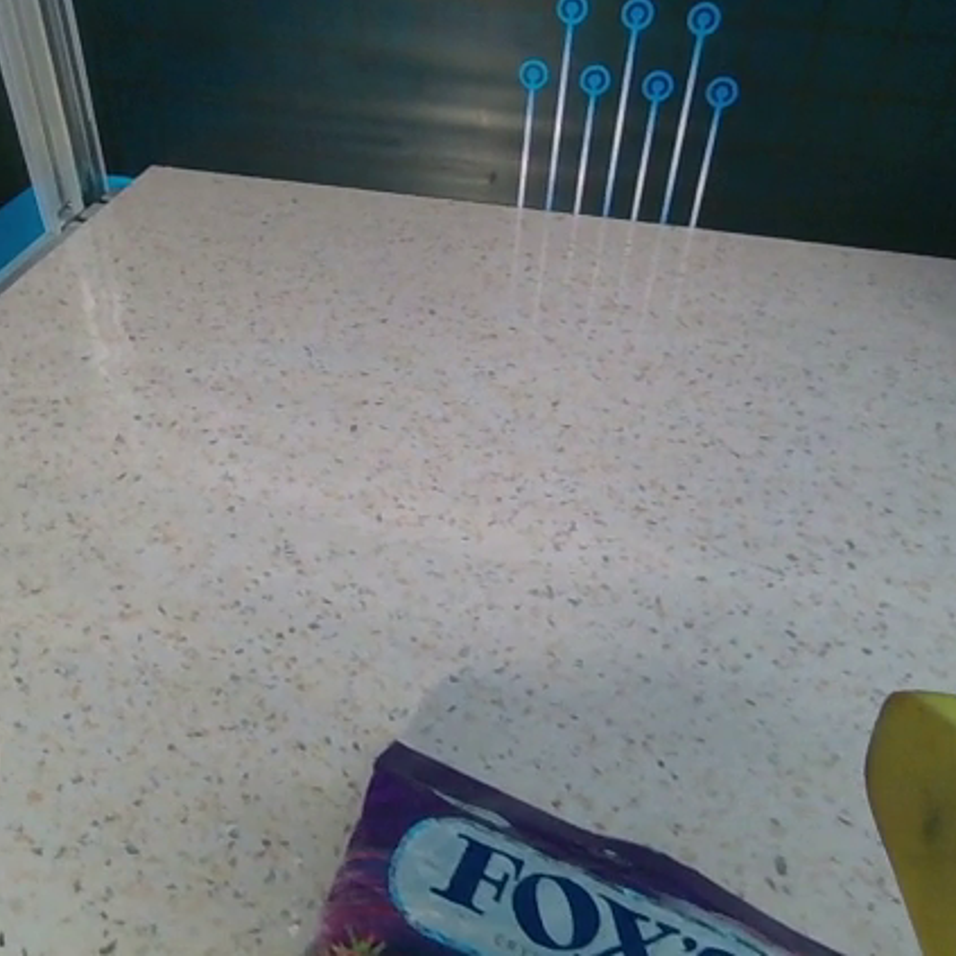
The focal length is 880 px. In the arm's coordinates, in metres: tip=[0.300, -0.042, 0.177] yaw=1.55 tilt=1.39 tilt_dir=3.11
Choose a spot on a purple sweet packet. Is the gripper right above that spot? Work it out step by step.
Purple sweet packet: at (453, 866)
Where the gripper would land: below the picture
Offset right in the picture ≈ 0.014 m
Offset up in the picture ≈ 0.052 m
Picture right, in the arm's axes = (cos(yaw), sin(yaw)) = (cos(1.55), sin(1.55)) = (0.021, 1.000)
Picture up, in the arm's axes = (-sin(yaw), cos(yaw)) = (-1.000, 0.021)
Move = offset right * picture right + offset up * picture up = 0.014 * (0.021, 1.000) + 0.052 * (-1.000, 0.021) = (-0.052, 0.015) m
Goal = tip + move = (0.300, -0.042) + (-0.052, 0.015) = (0.248, -0.027) m
Distance to move = sqrt((-0.052)^2 + 0.015^2) = 0.054 m
Lined up (within 0.02 m)? 0.054 >= 0.02, so no
